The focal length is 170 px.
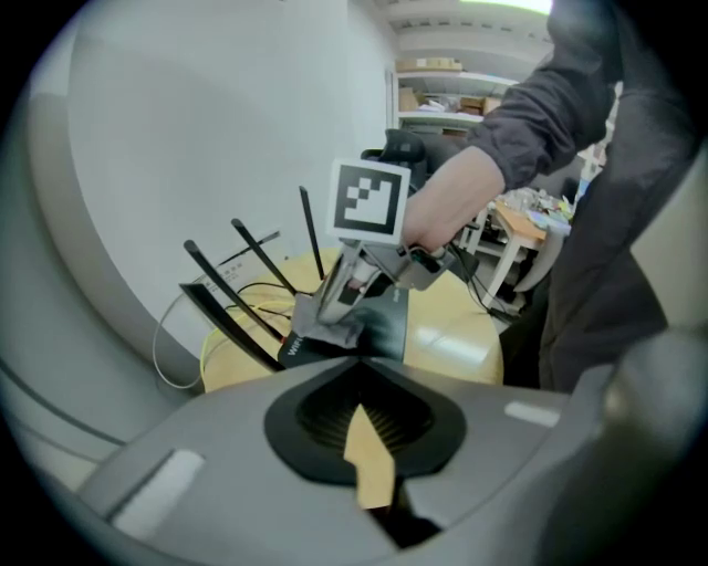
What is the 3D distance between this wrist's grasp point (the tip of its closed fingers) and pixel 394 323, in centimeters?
14.7

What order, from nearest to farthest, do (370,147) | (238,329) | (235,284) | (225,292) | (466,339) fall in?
1. (238,329)
2. (225,292)
3. (466,339)
4. (235,284)
5. (370,147)

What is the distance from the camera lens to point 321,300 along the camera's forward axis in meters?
0.207

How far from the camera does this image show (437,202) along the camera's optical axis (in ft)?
0.452

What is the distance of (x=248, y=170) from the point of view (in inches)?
13.36

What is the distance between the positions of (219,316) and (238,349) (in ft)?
0.757

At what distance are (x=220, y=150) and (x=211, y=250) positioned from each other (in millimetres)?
237

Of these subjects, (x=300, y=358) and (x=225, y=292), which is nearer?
(x=225, y=292)

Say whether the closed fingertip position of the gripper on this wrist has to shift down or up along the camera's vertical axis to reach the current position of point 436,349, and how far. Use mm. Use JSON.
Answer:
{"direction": "down", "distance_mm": 59}

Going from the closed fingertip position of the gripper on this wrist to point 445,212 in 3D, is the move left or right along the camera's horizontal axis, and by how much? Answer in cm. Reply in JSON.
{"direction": "right", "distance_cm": 7.7}

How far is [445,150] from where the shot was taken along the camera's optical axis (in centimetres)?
102.5

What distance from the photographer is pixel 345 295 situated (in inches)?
7.02

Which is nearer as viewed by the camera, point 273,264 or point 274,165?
point 273,264

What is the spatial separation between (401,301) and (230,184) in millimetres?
468

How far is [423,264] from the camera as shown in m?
0.177

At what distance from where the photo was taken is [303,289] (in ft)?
1.272

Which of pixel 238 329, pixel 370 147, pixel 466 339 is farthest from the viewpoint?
pixel 370 147

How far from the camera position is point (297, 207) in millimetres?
515

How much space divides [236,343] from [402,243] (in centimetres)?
15.9

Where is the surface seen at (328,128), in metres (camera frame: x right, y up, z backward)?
(-0.105, 0.588, -0.502)

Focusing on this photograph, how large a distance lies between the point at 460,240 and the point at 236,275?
188.4cm

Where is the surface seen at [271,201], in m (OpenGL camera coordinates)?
(-0.243, 0.234, -0.429)

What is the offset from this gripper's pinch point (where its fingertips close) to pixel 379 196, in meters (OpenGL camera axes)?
(0.012, 0.122, -0.014)

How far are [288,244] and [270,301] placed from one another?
25.8 cm

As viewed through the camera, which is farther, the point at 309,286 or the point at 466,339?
the point at 309,286

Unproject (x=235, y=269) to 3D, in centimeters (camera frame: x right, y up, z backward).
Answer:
(-31.1, 3.3, -37.8)

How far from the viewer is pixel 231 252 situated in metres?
0.367
